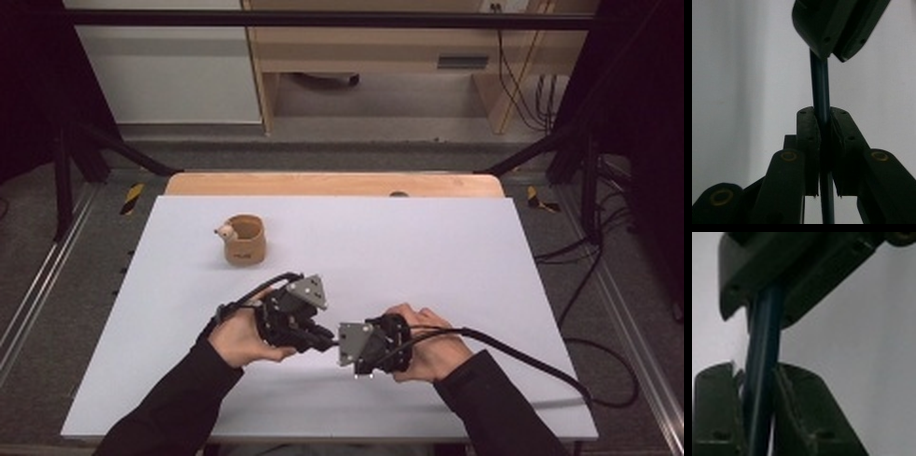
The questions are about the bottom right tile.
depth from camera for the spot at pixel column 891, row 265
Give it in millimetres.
Somewhere near 255 mm.
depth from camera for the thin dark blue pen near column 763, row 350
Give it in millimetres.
Somewhere near 98 mm.
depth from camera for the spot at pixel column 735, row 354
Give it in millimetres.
Somewhere near 209 mm.
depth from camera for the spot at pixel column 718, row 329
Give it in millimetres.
Somewhere near 211 mm.
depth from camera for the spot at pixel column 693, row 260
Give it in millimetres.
Somewhere near 220 mm.
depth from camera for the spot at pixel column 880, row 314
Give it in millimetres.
Somewhere near 241 mm.
